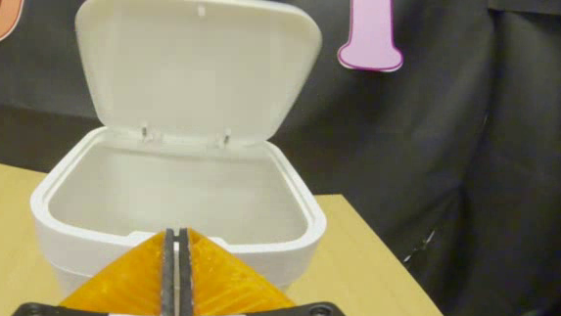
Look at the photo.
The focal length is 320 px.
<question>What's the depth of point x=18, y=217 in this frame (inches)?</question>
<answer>roughly 18 inches</answer>
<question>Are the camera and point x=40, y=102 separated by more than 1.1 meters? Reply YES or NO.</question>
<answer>NO</answer>
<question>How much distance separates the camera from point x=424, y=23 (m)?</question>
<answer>roughly 0.67 meters</answer>
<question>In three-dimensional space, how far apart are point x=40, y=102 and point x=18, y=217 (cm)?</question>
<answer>roughly 31 centimeters</answer>
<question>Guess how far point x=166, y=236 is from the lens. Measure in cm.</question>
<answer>roughly 15 centimeters</answer>
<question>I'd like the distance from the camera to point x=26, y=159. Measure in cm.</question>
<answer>roughly 59 centimeters</answer>
